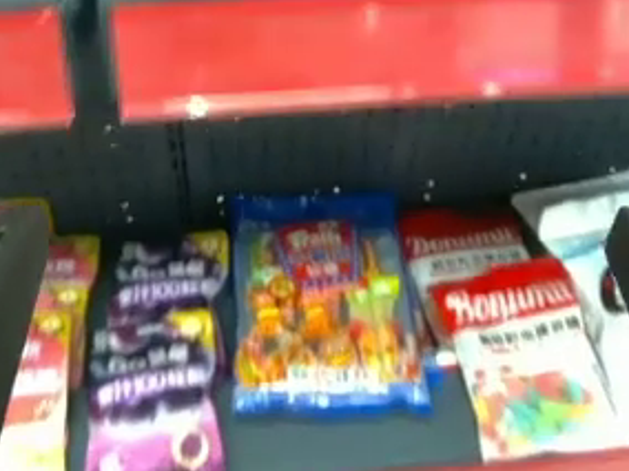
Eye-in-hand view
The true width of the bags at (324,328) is 16 cm.
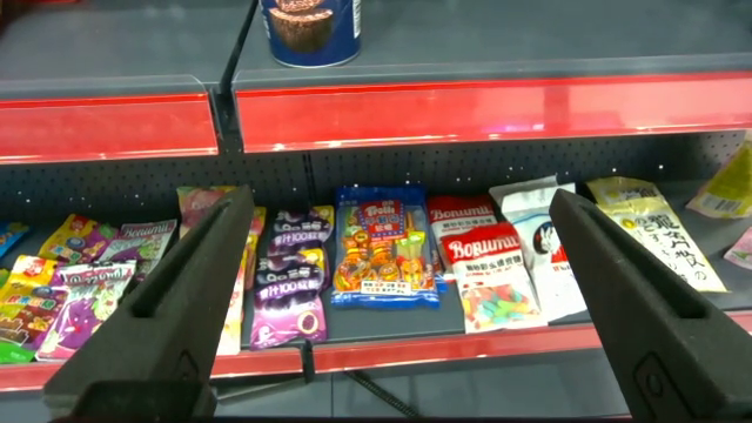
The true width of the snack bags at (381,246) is 15 cm.
